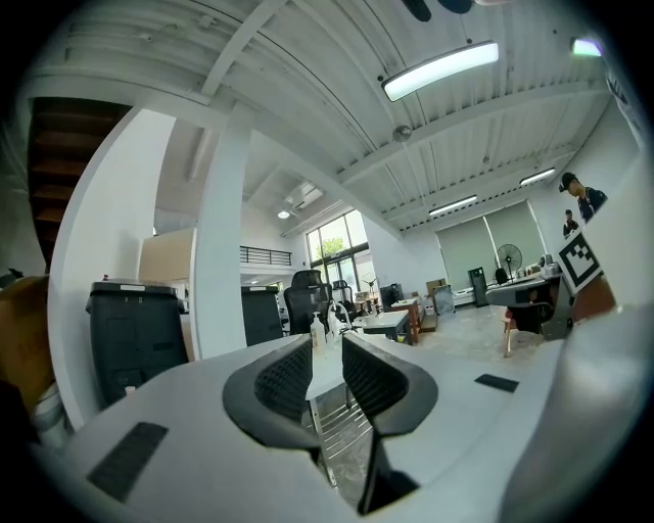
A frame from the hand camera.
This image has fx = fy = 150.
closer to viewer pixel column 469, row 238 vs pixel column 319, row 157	Pixel column 319, row 157.
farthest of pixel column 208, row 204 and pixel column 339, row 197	Pixel column 339, row 197.
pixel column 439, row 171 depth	7.8 ft.
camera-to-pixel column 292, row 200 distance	21.9 ft.
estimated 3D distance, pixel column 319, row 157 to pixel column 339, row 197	2.6 ft.
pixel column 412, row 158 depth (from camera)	6.7 ft.
